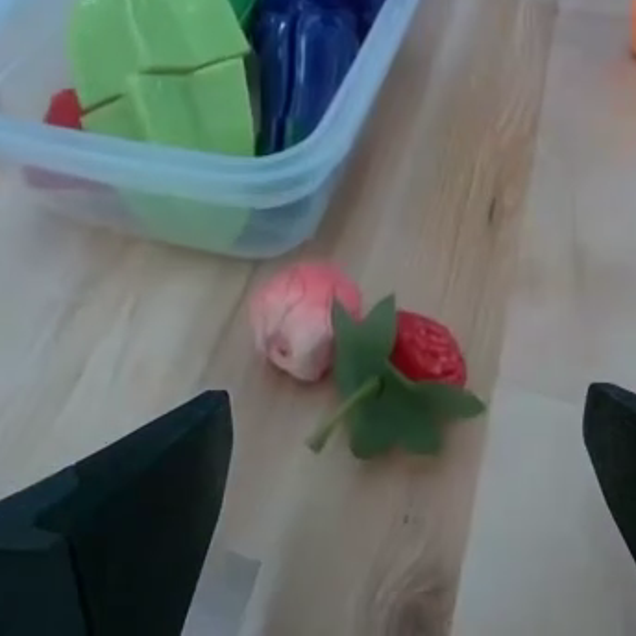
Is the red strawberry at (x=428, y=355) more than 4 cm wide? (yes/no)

no

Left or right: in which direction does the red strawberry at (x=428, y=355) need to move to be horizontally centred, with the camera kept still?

left

